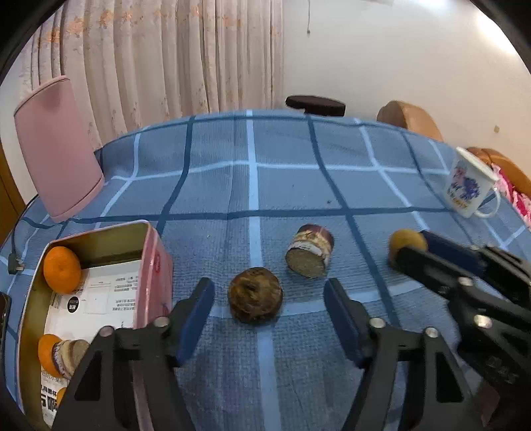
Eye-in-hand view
If the aim is to nudge the small yellow-brown fruit at pixel (x=404, y=237) so it ends up further from the dark brown mottled round fruit at pixel (x=255, y=290), should the gripper contact the small yellow-brown fruit at pixel (x=404, y=237) on its left or right side from the camera's perspective? Answer: Left
Would the left-right distance between the small yellow-brown fruit at pixel (x=404, y=237) and the dark brown mottled round fruit at pixel (x=255, y=290) start shrinking if the small yellow-brown fruit at pixel (x=404, y=237) rolled toward the right of the picture? Answer: No
